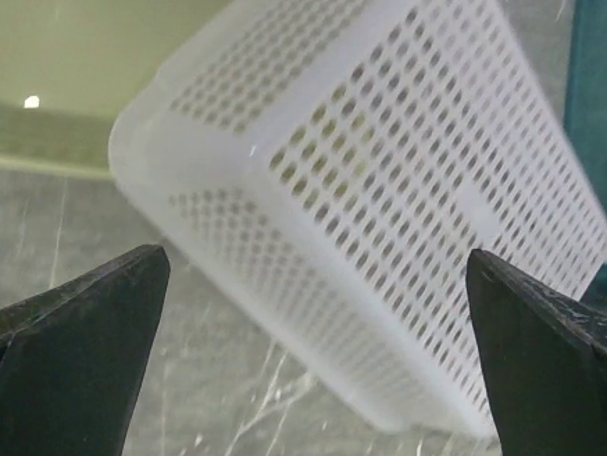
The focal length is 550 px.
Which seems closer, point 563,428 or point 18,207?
point 563,428

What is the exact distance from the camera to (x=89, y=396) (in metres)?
0.11

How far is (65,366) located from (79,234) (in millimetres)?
319

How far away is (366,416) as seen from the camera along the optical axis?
460 millimetres

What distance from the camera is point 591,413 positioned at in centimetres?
7.6

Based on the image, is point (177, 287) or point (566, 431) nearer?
point (566, 431)

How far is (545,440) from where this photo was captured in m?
0.09

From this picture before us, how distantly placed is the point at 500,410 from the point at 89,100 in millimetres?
369

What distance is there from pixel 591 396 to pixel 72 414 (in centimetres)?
8.8

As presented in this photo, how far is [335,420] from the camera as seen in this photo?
1.492ft

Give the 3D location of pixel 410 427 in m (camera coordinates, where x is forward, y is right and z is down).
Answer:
(0.475, 0.093, 0.172)

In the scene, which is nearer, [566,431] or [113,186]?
[566,431]

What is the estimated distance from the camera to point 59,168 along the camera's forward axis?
1.156 feet

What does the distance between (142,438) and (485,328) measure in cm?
34.5

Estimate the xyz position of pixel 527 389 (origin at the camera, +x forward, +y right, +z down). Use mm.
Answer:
(101, 42, 30)

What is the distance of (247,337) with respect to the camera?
43.4 cm

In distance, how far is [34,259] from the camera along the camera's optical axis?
0.39 metres
